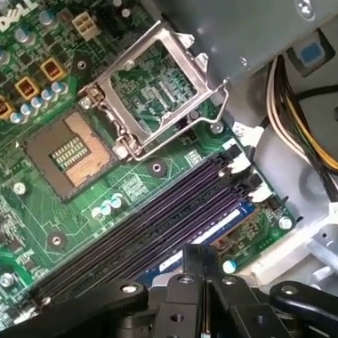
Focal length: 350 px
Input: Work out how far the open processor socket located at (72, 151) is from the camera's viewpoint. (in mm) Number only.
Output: 210
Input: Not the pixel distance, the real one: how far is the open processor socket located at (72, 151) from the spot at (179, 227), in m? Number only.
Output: 0.078
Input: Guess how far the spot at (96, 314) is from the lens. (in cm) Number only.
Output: 9.6
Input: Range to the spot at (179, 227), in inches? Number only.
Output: 8.2
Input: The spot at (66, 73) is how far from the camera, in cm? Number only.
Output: 20.4
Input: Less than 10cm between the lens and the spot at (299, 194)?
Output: no
